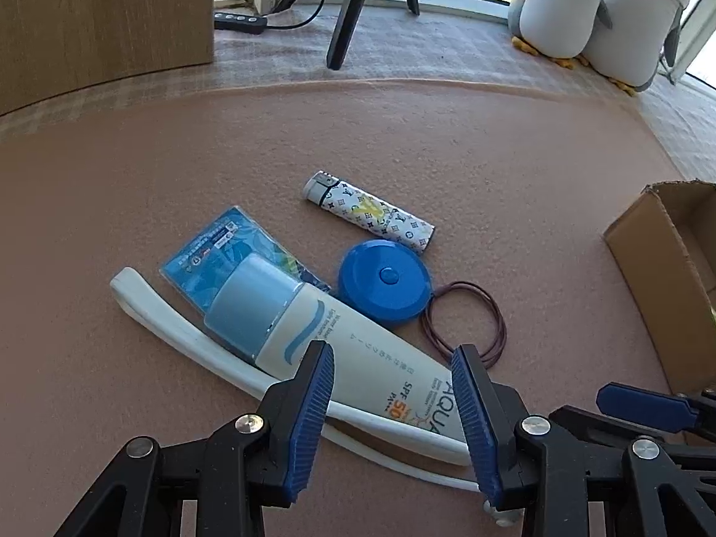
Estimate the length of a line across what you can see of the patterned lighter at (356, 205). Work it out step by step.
Physical span ≈ 8.2 cm
Edges: (308, 181), (429, 242)
Apparent span = √((429 - 308)² + (242 - 181)²) = 136 px
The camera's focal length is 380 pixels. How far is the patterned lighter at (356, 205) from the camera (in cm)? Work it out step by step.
Depth = focal length × physical span / apparent span = 380 × 8.2 / 136 = 22.9 cm
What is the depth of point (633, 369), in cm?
22.2
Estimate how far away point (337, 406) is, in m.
0.139
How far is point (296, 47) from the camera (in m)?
0.320
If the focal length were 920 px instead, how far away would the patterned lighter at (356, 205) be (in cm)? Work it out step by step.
Depth = focal length × physical span / apparent span = 920 × 8.2 / 136 = 55.5 cm
